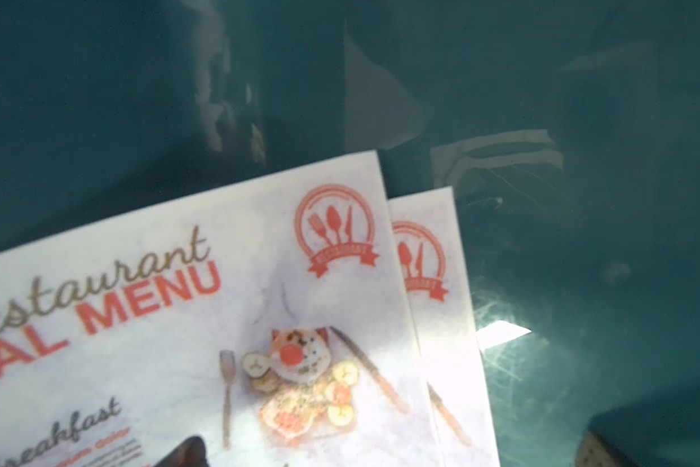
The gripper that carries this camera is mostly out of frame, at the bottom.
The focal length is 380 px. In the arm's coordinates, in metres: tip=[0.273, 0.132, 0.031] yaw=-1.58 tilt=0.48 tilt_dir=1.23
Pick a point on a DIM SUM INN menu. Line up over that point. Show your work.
DIM SUM INN menu: at (425, 216)
Where the gripper would land: (408, 438)
Error right in the picture ≈ -0.001 m
Error up in the picture ≈ 0.055 m
Picture right, in the arm's axes = (cos(yaw), sin(yaw)) = (cos(-1.58), sin(-1.58)) = (-0.009, -1.000)
Picture up, in the arm's axes = (-sin(yaw), cos(yaw)) = (1.000, -0.009)
Move = error right × picture right + error up × picture up = -0.001 × (-0.009, -1.000) + 0.055 × (1.000, -0.009) = (0.055, 0.001) m
New position = tip + move = (0.273, 0.132) + (0.055, 0.001) = (0.328, 0.133) m
Distance to move = √(0.055² + 0.001²) = 0.055 m
Already lined up (within 0.02 m)? 0.055 ≥ 0.02, so no
